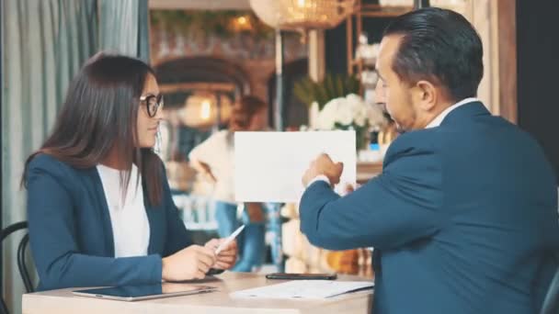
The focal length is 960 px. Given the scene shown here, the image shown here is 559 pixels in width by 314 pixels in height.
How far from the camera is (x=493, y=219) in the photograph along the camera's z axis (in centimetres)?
204

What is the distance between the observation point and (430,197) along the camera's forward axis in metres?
2.02

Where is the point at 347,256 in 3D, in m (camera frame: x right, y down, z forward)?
(0.39, 0.57, 5.50)

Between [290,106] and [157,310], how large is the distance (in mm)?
11229

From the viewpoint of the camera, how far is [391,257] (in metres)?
2.17

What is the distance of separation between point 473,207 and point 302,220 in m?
0.42

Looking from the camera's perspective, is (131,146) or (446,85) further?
(131,146)

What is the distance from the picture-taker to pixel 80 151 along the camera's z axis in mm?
2779

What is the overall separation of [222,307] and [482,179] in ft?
2.08

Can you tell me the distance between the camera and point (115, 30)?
3.80 meters

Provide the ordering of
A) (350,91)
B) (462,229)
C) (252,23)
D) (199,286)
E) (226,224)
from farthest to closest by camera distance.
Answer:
(252,23) > (226,224) > (350,91) > (199,286) > (462,229)

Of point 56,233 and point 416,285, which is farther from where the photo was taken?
point 56,233

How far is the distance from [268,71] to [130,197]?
10579 millimetres

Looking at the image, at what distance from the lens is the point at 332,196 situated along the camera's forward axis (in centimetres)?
223

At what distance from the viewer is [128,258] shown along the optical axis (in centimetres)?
255

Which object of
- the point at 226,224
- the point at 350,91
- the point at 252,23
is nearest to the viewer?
the point at 350,91

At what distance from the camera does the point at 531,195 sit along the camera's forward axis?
209cm

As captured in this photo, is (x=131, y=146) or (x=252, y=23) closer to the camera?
(x=131, y=146)

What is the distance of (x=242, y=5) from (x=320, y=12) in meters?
5.36

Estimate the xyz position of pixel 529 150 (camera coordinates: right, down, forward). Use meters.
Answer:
(0.55, -0.02, 2.13)

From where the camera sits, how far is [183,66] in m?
13.5

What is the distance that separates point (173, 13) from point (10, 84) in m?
9.28

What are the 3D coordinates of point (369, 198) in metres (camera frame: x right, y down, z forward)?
(0.19, 0.09, 2.08)
